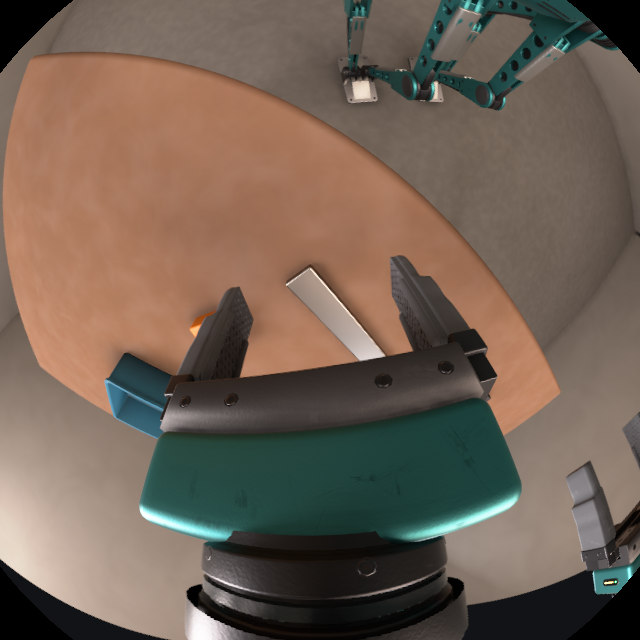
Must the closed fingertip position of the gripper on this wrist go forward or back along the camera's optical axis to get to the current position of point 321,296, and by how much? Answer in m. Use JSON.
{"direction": "forward", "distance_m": 0.074}

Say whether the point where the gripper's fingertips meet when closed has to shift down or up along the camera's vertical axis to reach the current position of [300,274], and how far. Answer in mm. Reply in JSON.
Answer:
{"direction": "up", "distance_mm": 21}

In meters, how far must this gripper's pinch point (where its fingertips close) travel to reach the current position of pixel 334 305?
0.082

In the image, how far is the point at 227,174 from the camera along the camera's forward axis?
0.161 metres

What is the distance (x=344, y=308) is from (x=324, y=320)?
0.94 inches

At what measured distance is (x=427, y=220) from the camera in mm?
188

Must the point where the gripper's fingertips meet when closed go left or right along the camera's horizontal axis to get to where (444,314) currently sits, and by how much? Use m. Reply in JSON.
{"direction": "right", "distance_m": 0.052}

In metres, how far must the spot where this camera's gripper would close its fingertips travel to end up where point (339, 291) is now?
0.083

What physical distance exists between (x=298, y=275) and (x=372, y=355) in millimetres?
130

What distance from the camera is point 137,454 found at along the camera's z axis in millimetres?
1178

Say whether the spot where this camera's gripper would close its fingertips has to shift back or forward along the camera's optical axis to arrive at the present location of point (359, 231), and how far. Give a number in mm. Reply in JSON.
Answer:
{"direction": "forward", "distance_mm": 44}

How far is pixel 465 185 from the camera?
82.5cm

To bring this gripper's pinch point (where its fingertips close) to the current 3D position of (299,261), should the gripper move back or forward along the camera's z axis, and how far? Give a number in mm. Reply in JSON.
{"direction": "forward", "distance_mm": 60}

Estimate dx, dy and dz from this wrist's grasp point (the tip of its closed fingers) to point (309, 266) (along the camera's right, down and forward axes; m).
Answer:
(-0.007, -0.027, 0.057)

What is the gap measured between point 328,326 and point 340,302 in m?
0.031

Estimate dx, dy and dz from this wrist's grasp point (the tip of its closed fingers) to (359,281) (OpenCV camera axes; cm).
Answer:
(3.9, -1.7, 7.4)

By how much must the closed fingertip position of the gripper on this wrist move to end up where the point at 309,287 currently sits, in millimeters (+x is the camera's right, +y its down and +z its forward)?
(-7, -10, 67)

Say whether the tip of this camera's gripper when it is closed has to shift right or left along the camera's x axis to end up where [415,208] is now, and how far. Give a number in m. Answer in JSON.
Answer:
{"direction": "right", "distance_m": 0.084}

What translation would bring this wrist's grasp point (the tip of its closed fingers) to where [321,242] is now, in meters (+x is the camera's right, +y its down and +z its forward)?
(0.003, -0.047, 0.049)

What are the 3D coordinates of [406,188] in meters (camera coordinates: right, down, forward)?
(0.072, -0.109, 0.172)
